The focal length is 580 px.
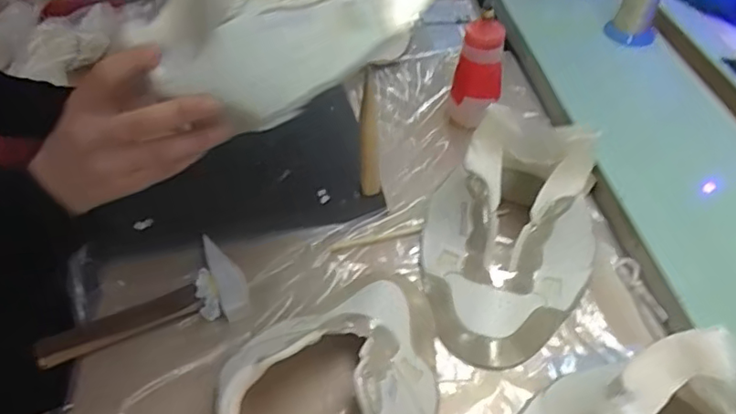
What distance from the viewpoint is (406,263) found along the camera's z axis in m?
0.584

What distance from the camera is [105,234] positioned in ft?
1.936

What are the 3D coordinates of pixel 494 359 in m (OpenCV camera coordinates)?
(0.111, 0.135, 0.508)

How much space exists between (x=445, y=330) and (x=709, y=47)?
54.5 centimetres

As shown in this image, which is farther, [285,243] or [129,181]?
[285,243]

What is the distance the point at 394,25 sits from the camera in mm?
398

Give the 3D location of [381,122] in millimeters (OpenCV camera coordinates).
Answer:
(17, -107, 735)

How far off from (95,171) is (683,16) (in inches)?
31.24

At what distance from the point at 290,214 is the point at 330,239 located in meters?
0.049

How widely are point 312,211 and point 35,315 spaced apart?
270 millimetres

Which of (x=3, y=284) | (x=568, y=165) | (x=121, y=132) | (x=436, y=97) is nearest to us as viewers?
(x=121, y=132)

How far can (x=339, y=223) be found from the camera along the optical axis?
1.996 feet

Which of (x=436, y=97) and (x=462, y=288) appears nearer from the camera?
(x=462, y=288)

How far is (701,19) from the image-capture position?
81.8 centimetres

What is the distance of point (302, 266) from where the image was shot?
1.896 ft

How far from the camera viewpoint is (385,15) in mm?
392

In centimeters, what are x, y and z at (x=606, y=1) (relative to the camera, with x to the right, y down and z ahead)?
(38.9, -33.5, 94.2)

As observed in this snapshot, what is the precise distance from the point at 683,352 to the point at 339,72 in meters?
0.320

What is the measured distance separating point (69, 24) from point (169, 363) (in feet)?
2.882

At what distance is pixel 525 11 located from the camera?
0.985 meters

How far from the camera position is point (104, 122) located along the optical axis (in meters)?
0.370

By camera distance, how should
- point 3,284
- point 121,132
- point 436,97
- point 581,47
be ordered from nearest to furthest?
point 121,132, point 3,284, point 436,97, point 581,47

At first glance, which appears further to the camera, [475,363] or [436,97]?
[436,97]
